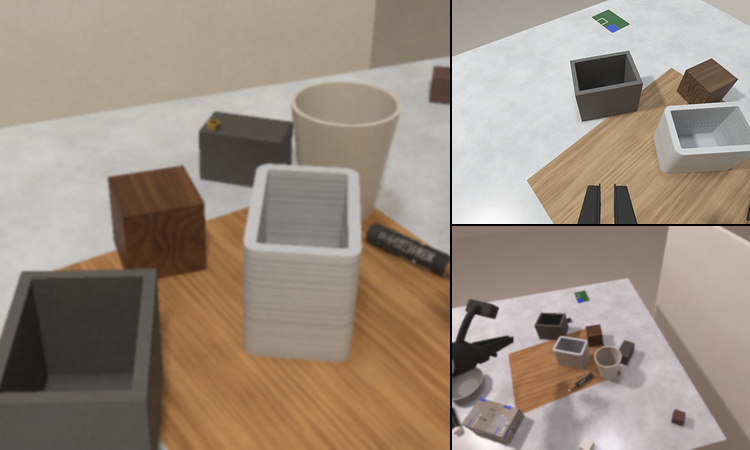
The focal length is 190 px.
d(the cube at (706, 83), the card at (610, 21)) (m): 0.291
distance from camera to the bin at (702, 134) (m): 0.288
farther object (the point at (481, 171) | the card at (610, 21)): card at (610, 21)
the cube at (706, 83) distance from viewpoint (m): 0.278
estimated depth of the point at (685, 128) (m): 0.272
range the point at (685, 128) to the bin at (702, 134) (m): 0.038
